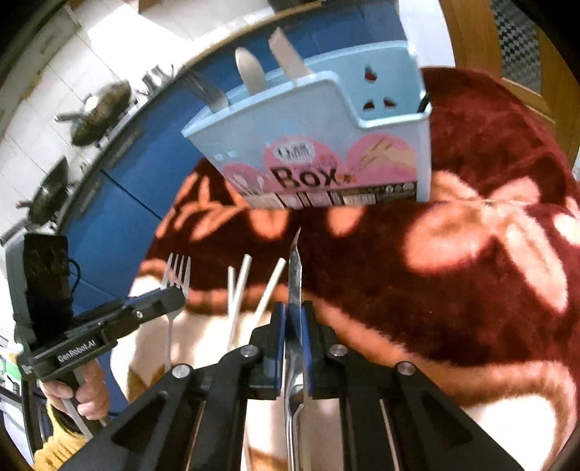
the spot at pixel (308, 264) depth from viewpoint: 16 cm
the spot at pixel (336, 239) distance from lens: 16 cm
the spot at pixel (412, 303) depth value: 12 cm
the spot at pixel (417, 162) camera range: 12 cm
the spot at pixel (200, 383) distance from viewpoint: 6 cm
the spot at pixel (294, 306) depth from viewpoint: 12 cm
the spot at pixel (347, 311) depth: 13 cm
